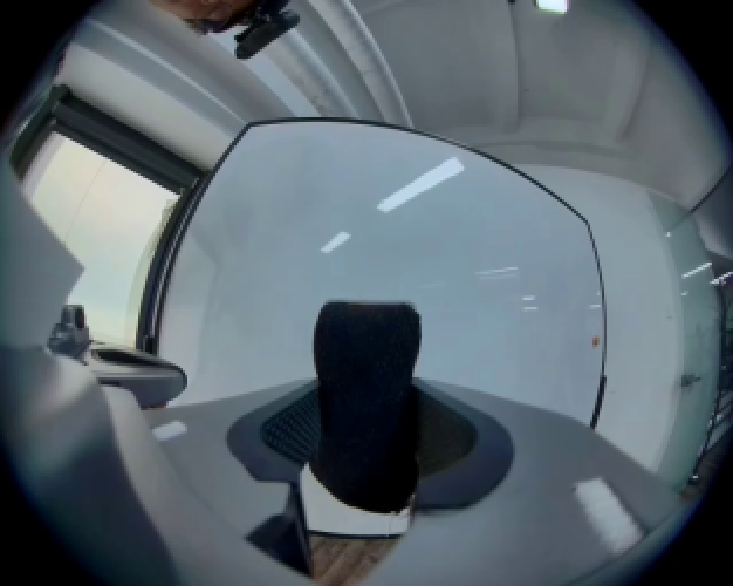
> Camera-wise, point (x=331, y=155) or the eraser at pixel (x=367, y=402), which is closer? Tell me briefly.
The eraser at pixel (x=367, y=402), it seems.
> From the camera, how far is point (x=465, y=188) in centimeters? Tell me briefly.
Approximately 31.2 cm.
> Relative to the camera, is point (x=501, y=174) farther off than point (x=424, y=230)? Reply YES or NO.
YES
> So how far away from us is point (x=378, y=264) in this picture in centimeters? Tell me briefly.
25.9 cm, roughly.
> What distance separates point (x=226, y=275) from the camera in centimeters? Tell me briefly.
Close to 23.2 cm.
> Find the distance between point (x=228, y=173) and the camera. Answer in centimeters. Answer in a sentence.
I'd estimate 26.6 cm.
